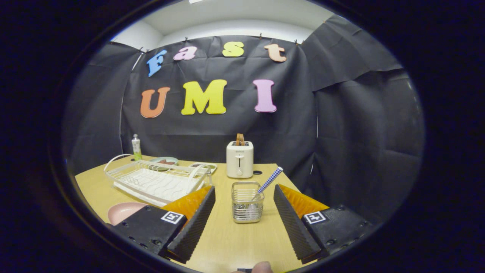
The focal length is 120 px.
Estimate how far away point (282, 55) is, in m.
0.83
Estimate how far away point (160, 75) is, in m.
0.75
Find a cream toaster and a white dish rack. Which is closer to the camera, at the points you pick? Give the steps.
Cream toaster: at (240, 154), depth: about 53.4 cm
White dish rack: at (159, 187), depth: about 34.6 cm
Comparison: 34.6 < 53.4
Answer: white dish rack
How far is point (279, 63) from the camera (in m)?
0.85
